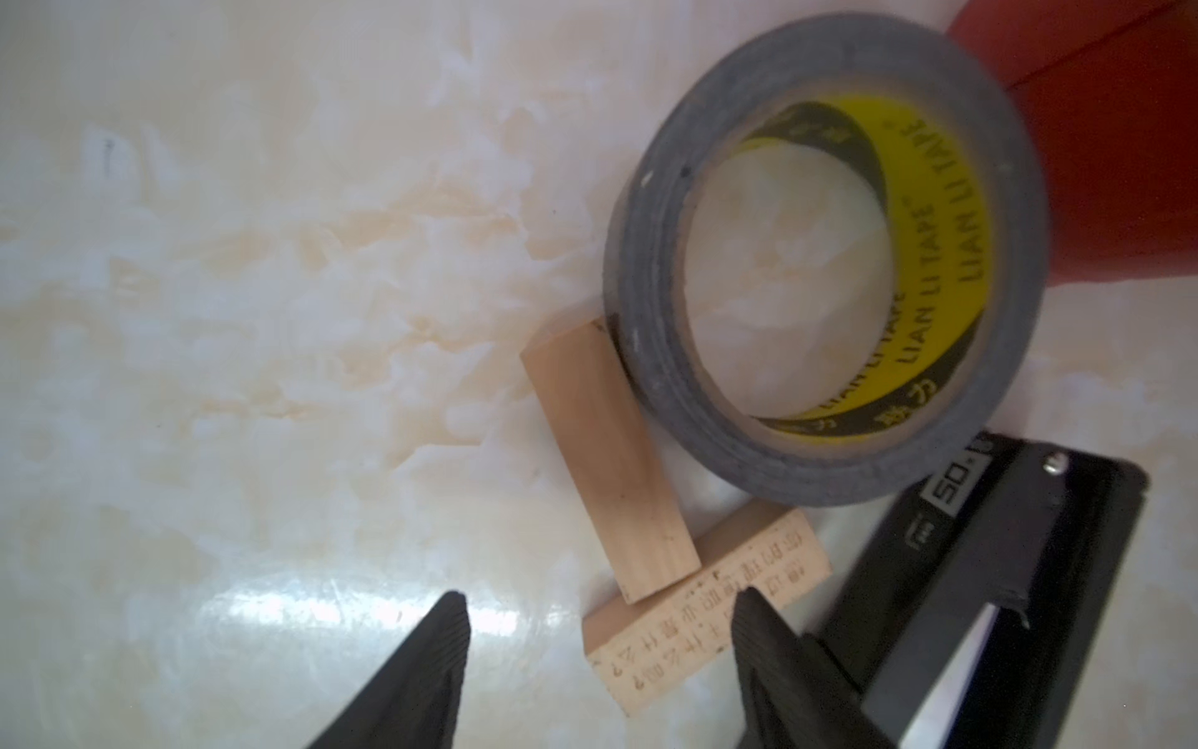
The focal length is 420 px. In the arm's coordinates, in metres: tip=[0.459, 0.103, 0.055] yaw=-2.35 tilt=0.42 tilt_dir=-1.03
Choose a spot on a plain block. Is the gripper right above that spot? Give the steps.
Plain block: at (610, 460)
Spot straight below the gripper: (583, 539)
Offset right in the picture ~ 0.007 m
Offset up in the picture ~ 0.028 m
Picture right, in the arm's axes = (cos(yaw), sin(yaw)) = (cos(-2.35), sin(-2.35)) = (-0.703, -0.711)
Picture up, in the arm's axes = (-sin(yaw), cos(yaw)) = (0.711, -0.703)
Move = offset right * picture right + offset up * picture up = 0.007 * (-0.703, -0.711) + 0.028 * (0.711, -0.703) = (0.015, -0.025) m
Goal = tip + move = (0.459, 0.103) + (0.015, -0.025) = (0.474, 0.078) m
Distance to move = sqrt(0.015**2 + (-0.025)**2) = 0.029 m
Lined up (within 0.02 m)? 0.029 >= 0.02, so no
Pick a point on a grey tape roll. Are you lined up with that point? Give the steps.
Grey tape roll: at (812, 466)
Spot straight below the gripper: (583, 539)
Offset right in the picture ~ 0.054 m
Offset up in the picture ~ 0.029 m
Picture right, in the arm's axes = (cos(yaw), sin(yaw)) = (cos(-2.35), sin(-2.35)) = (-0.703, -0.711)
Picture up, in the arm's axes = (-sin(yaw), cos(yaw)) = (0.711, -0.703)
Move = offset right * picture right + offset up * picture up = 0.054 * (-0.703, -0.711) + 0.029 * (0.711, -0.703) = (-0.017, -0.059) m
Goal = tip + move = (0.459, 0.103) + (-0.017, -0.059) = (0.442, 0.044) m
Distance to move = sqrt((-0.017)**2 + (-0.059)**2) = 0.061 m
Lined up (within 0.02 m)? 0.061 >= 0.02, so no
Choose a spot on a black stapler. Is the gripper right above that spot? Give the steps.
Black stapler: at (1004, 584)
Spot straight below the gripper: (583, 539)
Offset right in the picture ~ 0.120 m
Offset up in the picture ~ -0.006 m
Picture right, in the arm's axes = (cos(yaw), sin(yaw)) = (cos(-2.35), sin(-2.35)) = (-0.703, -0.711)
Picture up, in the arm's axes = (-sin(yaw), cos(yaw)) = (0.711, -0.703)
Move = offset right * picture right + offset up * picture up = 0.120 * (-0.703, -0.711) + (-0.006) * (0.711, -0.703) = (-0.089, -0.081) m
Goal = tip + move = (0.459, 0.103) + (-0.089, -0.081) = (0.370, 0.022) m
Distance to move = sqrt((-0.089)**2 + (-0.081)**2) = 0.120 m
Lined up (within 0.02 m)? 0.120 >= 0.02, so no
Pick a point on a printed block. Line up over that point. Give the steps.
Printed block: at (705, 602)
Spot straight below the gripper: (583, 539)
Offset right in the picture ~ 0.035 m
Offset up in the picture ~ -0.013 m
Picture right, in the arm's axes = (cos(yaw), sin(yaw)) = (cos(-2.35), sin(-2.35)) = (-0.703, -0.711)
Picture up, in the arm's axes = (-sin(yaw), cos(yaw)) = (0.711, -0.703)
Move = offset right * picture right + offset up * picture up = 0.035 * (-0.703, -0.711) + (-0.013) * (0.711, -0.703) = (-0.034, -0.016) m
Goal = tip + move = (0.459, 0.103) + (-0.034, -0.016) = (0.425, 0.087) m
Distance to move = sqrt((-0.034)**2 + (-0.016)**2) = 0.038 m
Lined up before moving (within 0.02 m)? 0.038 >= 0.02, so no
